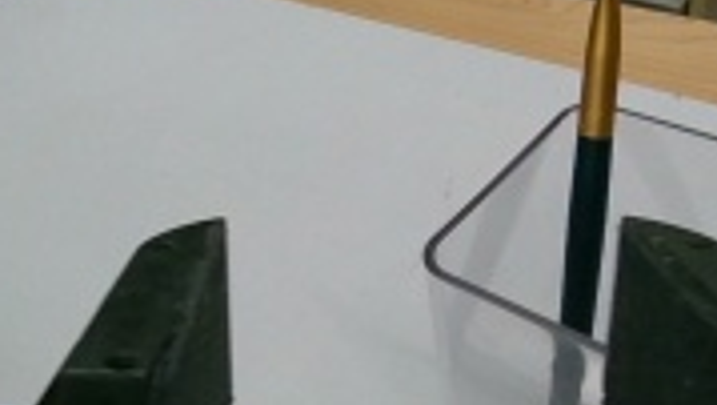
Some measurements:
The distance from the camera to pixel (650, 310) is 3.6 inches.
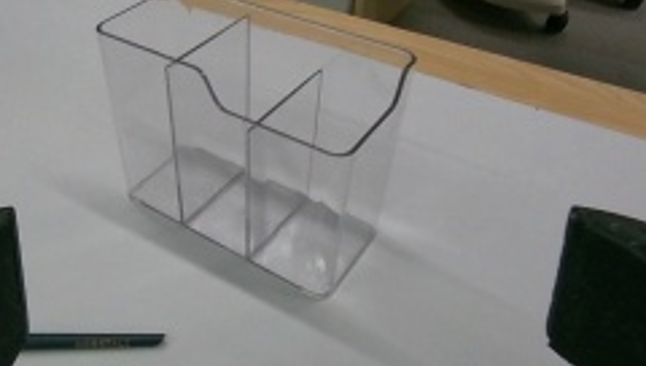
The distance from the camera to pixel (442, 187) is 13.3 inches.
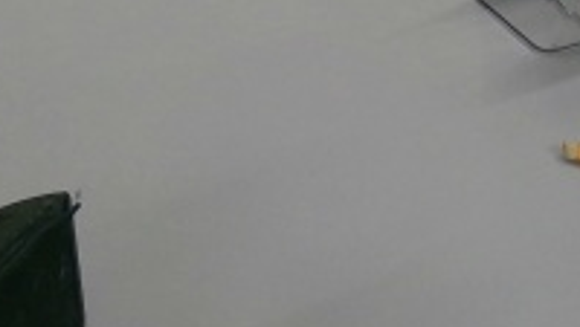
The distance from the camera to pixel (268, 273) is 8.5 inches.
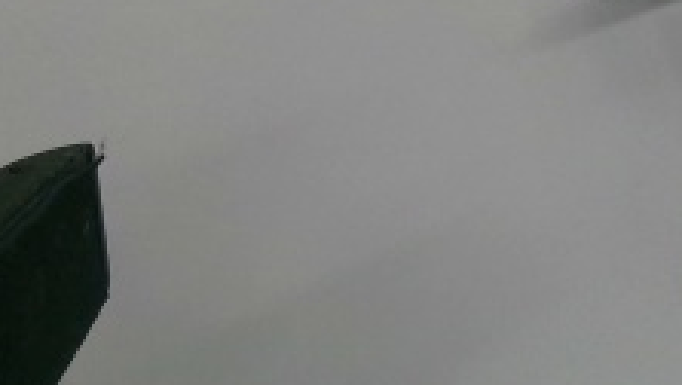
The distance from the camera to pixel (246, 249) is 8.4 inches.
